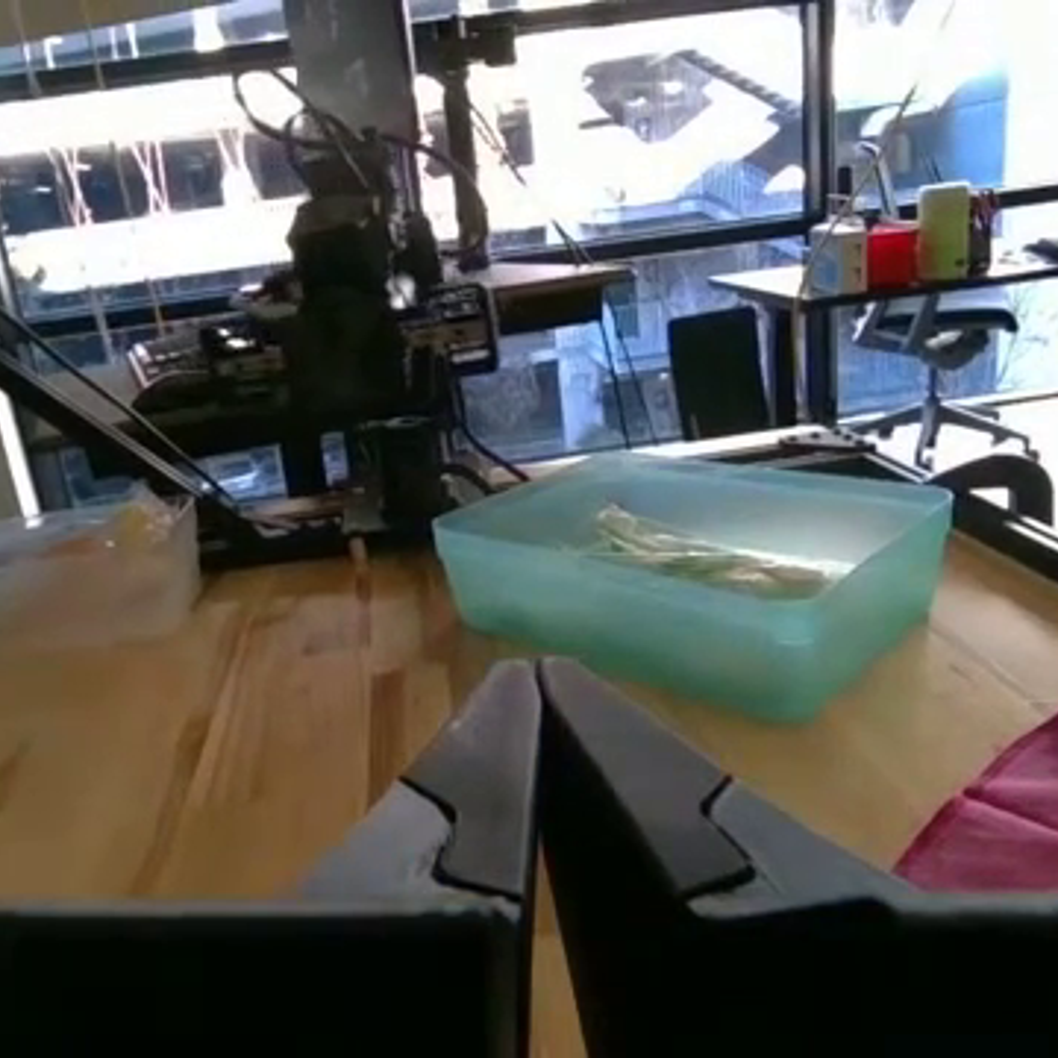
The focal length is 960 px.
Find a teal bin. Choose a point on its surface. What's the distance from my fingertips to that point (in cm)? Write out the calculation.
Where the fingertips would meet: pixel (550, 691), depth ≈ 10.9 cm
Teal bin: pixel (747, 650), depth ≈ 44.8 cm
Forward = object depth − fingertip depth = 44.8 − 10.9 = 33.9 cm
Right of the fingertips ≈ 12.6 cm
Down from the fingertips ≈ 3.9 cm
Total distance = √(forward² + right² + down²) = √(33.9² + 12.6² + 3.9²) = 36.4 cm
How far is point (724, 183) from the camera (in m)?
3.539
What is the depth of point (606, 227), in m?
3.558
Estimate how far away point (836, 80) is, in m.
3.473
